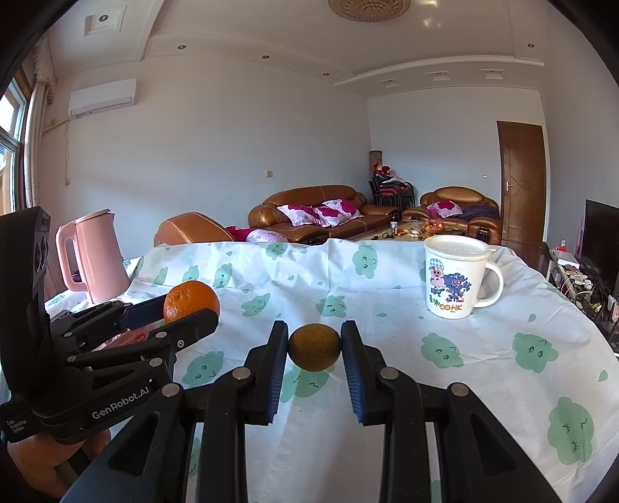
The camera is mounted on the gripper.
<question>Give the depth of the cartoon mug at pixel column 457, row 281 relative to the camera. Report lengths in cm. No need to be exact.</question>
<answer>26 cm</answer>
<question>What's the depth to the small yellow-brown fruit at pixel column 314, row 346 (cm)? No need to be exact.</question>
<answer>11 cm</answer>
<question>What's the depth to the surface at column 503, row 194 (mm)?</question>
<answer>2869 mm</answer>
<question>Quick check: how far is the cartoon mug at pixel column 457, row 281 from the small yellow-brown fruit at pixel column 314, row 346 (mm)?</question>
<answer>235 mm</answer>
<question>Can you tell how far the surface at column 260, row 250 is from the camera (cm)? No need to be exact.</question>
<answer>47 cm</answer>
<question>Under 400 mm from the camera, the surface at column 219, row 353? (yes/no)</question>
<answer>yes</answer>
